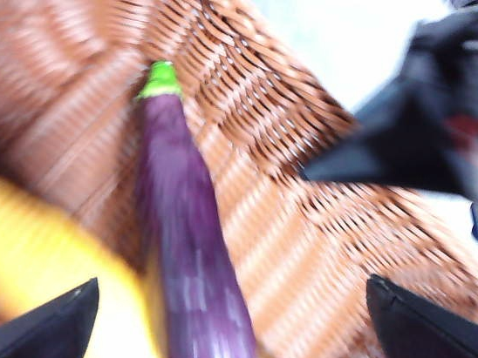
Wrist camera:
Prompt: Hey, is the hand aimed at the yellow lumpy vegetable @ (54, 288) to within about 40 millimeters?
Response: no

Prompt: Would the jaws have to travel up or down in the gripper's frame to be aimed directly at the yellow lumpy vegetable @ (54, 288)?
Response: down

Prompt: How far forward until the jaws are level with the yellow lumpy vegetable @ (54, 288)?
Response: ~40 millimeters

